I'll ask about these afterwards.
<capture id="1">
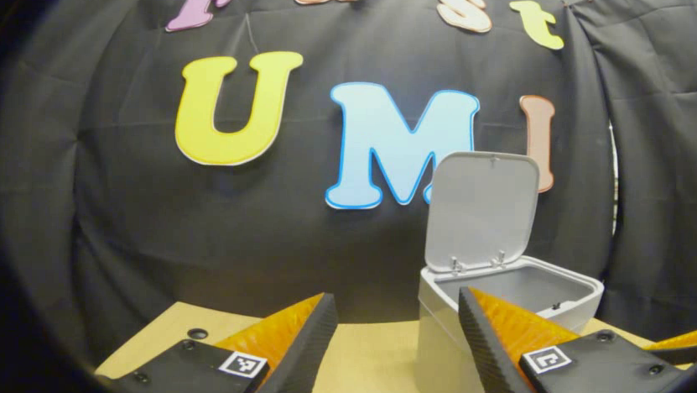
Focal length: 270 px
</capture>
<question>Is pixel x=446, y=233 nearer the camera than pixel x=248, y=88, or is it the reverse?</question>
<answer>pixel x=446, y=233</answer>
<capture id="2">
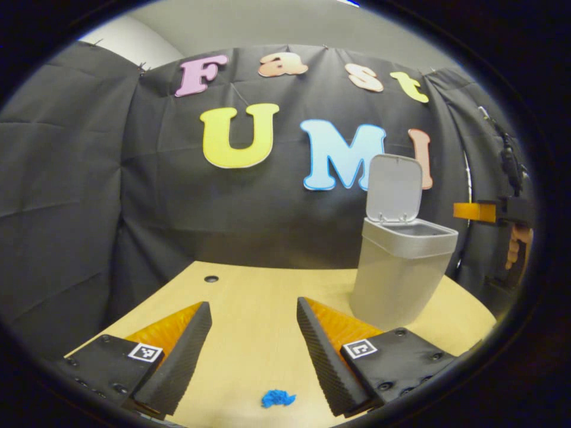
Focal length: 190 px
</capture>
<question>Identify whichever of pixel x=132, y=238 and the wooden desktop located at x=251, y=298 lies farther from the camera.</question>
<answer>That's pixel x=132, y=238.</answer>
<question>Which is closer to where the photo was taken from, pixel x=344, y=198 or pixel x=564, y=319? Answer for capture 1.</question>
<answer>Pixel x=564, y=319 is the nearer one.</answer>
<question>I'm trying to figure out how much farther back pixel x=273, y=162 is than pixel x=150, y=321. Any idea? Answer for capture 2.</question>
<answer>It's 0.443 m deeper.</answer>
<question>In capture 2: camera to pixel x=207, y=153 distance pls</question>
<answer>That's 0.757 m.</answer>
